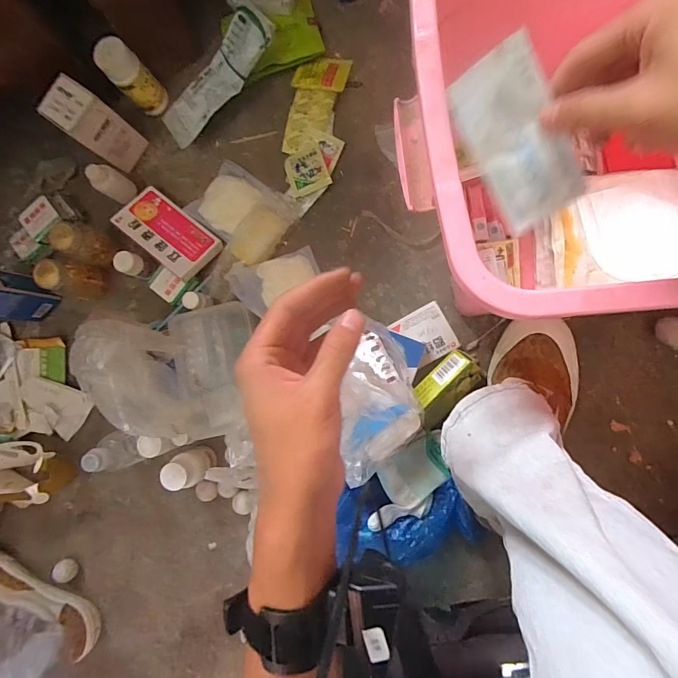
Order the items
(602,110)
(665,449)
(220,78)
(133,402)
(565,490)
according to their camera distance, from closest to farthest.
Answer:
(602,110)
(565,490)
(133,402)
(665,449)
(220,78)

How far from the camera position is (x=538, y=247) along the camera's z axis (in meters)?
0.492

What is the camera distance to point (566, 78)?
244 mm

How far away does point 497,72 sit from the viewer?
24.8 cm

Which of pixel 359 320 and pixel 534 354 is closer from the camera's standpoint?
pixel 359 320

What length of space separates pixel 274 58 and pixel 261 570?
25.09 inches

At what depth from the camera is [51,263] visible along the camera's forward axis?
0.542 meters

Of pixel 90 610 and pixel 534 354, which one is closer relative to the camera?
pixel 534 354

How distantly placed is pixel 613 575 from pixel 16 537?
0.780 metres

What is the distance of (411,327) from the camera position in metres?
0.535

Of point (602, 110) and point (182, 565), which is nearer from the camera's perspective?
point (602, 110)

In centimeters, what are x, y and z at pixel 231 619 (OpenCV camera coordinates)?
(-6.5, 16.9, 24.0)

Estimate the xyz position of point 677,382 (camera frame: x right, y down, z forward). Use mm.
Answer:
(429, 55, 504)

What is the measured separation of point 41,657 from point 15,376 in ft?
1.256

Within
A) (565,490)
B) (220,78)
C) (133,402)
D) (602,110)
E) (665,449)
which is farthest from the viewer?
(220,78)

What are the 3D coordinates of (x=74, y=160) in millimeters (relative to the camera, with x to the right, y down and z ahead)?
(-428, -289, 645)

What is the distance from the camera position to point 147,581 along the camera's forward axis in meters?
0.597

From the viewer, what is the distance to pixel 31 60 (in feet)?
1.696

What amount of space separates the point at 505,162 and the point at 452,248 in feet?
0.222

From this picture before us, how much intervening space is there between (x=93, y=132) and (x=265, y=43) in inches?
10.23

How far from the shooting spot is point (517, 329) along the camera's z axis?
0.507m

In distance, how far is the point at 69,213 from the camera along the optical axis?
605 mm

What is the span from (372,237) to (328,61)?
0.270 meters
